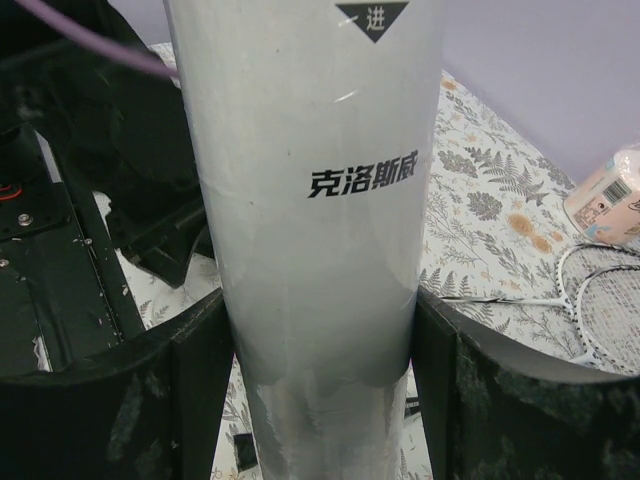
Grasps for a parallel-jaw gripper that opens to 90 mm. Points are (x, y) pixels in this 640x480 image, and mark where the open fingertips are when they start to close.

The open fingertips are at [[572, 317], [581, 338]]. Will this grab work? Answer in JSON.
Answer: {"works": false, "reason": "too_narrow"}

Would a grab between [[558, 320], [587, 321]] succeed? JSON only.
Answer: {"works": true}

